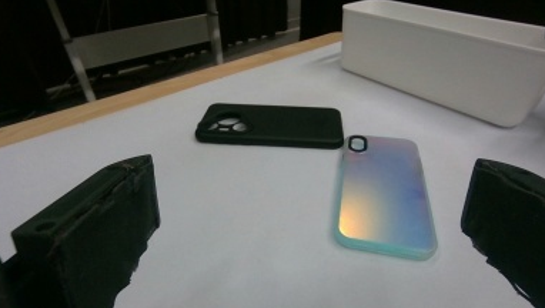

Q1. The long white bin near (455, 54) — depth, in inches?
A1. Its depth is about 14.1 in.

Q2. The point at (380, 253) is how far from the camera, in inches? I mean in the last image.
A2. About 8.9 in.

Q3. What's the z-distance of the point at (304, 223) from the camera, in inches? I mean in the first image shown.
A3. Its depth is about 9.9 in.

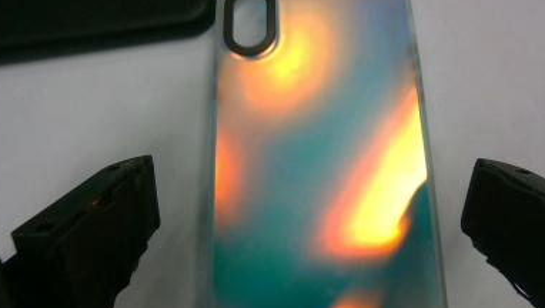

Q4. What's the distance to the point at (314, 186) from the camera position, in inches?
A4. That's 4.1 in.

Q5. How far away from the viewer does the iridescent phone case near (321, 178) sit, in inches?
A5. The iridescent phone case near (321, 178) sits about 4.1 in away.

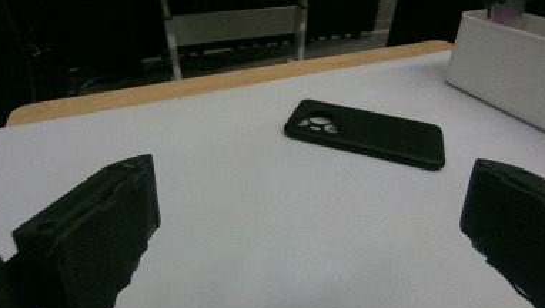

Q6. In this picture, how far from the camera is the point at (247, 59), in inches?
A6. Maybe 83.3 in.

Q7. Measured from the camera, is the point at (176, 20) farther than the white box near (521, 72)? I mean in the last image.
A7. yes

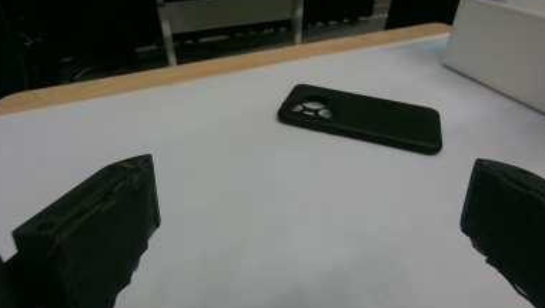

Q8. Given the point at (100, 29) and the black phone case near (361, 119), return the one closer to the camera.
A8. The black phone case near (361, 119), by the look of it.

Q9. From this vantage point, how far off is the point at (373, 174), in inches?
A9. 10.5 in, roughly.

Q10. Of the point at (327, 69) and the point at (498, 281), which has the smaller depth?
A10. the point at (498, 281)

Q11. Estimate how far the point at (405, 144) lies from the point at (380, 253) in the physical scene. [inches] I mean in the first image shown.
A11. Roughly 5.4 in in a straight line.

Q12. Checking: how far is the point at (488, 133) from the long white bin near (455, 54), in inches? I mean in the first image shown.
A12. About 3.9 in, straight-line.

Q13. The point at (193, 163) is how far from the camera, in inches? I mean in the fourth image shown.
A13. It's 10.8 in away.

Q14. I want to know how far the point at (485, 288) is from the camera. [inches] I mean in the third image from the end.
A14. It's 4.0 in away.

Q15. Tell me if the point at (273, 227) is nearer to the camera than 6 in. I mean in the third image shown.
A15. no

